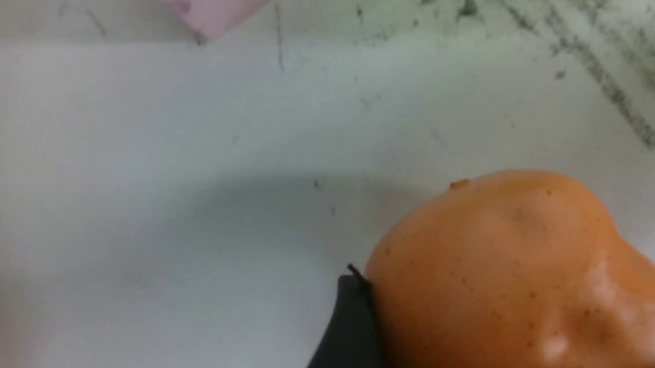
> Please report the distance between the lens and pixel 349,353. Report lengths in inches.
3 inches.
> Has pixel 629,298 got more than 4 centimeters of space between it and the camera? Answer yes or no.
Yes.
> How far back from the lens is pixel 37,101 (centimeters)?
14 centimeters.
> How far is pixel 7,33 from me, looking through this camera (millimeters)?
141 millimeters.
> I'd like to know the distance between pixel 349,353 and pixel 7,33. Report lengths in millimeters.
127 millimeters.
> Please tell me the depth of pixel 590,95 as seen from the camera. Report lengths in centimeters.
14 centimeters.
